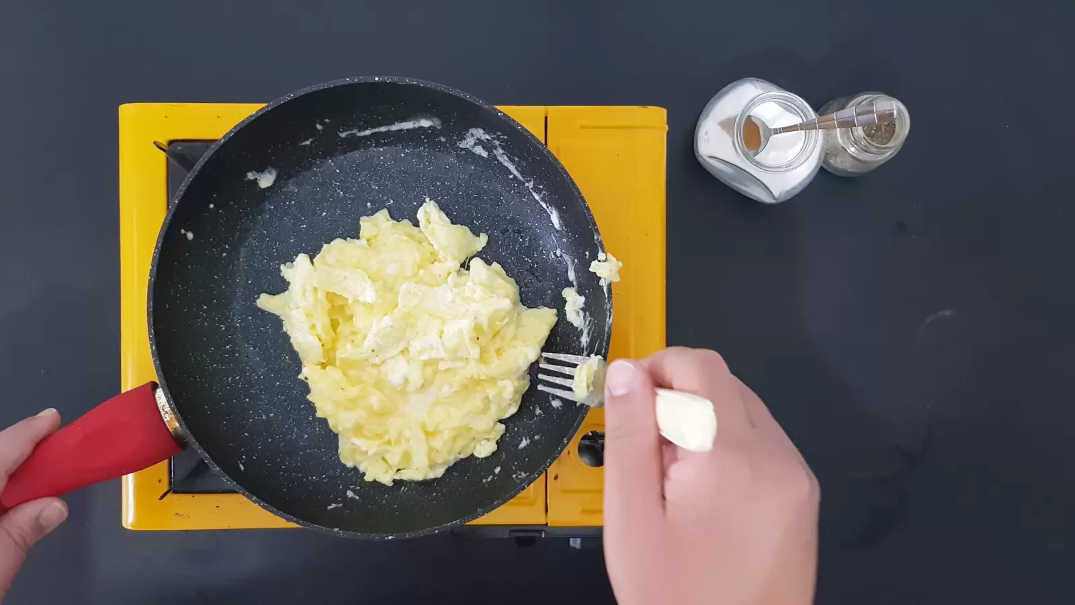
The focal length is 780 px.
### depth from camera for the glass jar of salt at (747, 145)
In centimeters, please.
Roughly 54.3 centimeters.

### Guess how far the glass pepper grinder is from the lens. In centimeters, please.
It's about 53.9 centimeters away.

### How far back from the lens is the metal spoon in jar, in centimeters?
51.3 centimeters or so.

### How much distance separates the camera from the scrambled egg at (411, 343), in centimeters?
About 48.5 centimeters from the camera.

